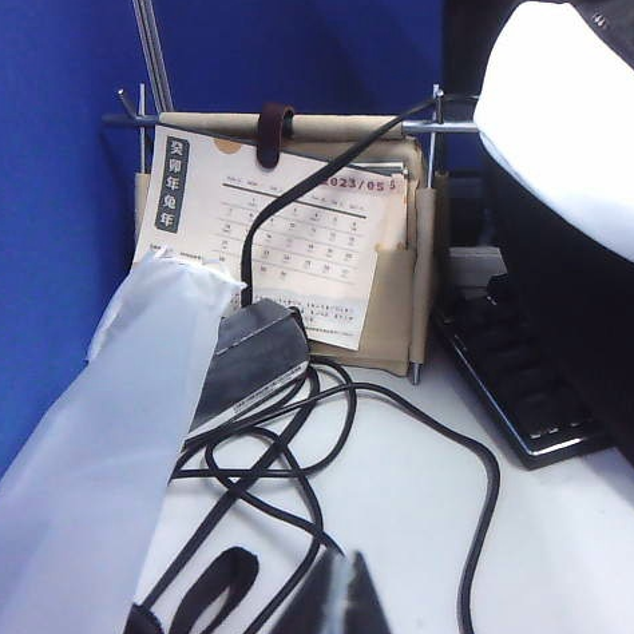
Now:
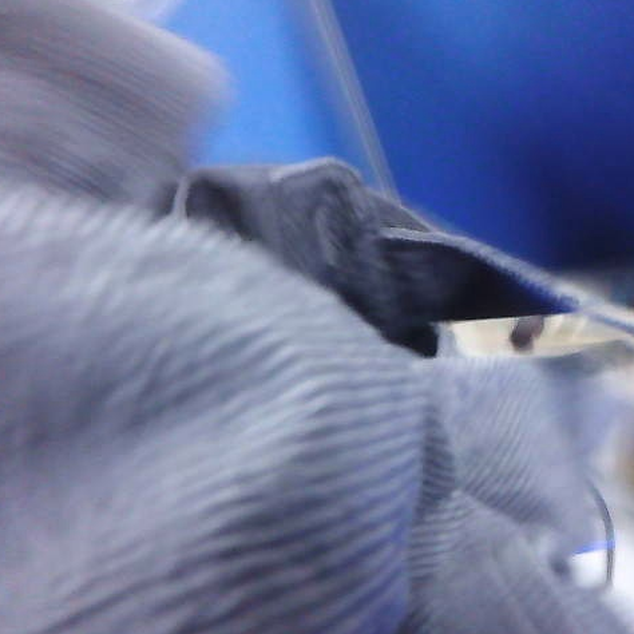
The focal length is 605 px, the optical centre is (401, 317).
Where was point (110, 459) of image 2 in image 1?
out of view
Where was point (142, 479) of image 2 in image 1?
out of view
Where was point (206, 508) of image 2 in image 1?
out of view
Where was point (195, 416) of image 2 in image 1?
out of view
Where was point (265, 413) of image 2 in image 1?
out of view
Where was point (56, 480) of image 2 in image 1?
out of view
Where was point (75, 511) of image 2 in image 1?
out of view
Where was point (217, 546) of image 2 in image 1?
out of view
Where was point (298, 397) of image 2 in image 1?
out of view
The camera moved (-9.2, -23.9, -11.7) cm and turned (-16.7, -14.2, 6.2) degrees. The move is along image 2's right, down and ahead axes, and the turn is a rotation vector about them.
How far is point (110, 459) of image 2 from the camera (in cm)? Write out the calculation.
In image 1: out of view, so can't triangulate
Depth ≈ 6.6 cm
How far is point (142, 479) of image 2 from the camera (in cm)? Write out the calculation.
In image 1: out of view, so can't triangulate
Depth ≈ 6.6 cm
